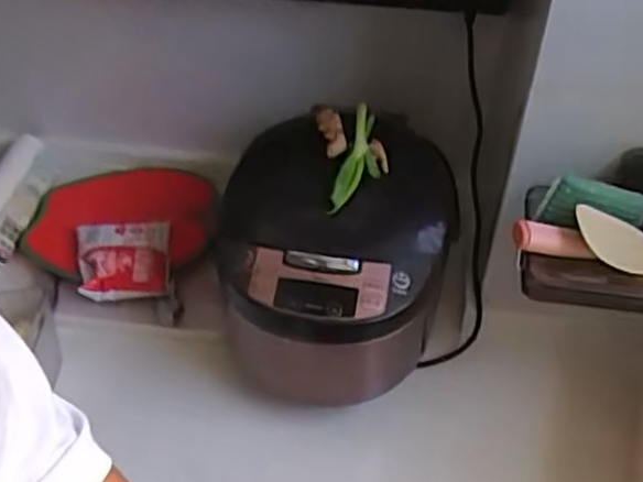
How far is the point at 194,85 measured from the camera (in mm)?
1134

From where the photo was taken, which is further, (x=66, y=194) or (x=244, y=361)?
(x=66, y=194)

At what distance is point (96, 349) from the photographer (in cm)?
93.2

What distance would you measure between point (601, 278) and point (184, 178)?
2.190 ft

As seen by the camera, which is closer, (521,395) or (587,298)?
(587,298)

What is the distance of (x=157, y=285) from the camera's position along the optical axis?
0.969 m

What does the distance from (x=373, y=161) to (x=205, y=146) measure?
1.452 ft

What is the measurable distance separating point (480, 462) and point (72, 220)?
65.5cm

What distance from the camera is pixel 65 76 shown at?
3.909 ft

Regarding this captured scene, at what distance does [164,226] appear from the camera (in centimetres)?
103.5

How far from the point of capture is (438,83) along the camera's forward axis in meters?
1.002

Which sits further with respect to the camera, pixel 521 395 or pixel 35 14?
pixel 35 14

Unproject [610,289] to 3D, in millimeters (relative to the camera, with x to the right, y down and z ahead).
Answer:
(288, 49, 757)

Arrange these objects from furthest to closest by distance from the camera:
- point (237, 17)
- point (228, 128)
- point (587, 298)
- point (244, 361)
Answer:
1. point (228, 128)
2. point (237, 17)
3. point (244, 361)
4. point (587, 298)

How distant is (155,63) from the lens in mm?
1134

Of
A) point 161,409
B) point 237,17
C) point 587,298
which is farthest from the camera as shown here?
point 237,17

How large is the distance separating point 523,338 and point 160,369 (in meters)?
0.448

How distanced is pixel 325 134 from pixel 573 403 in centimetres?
43.8

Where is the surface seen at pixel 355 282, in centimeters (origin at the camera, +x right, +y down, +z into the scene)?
(3.4, 4.2, 76.9)

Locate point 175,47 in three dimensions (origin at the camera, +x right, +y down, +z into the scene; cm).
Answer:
(-21.1, -27.9, 110.6)

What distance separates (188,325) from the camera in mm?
974

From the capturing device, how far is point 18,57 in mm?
1196

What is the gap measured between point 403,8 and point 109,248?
19.21 inches
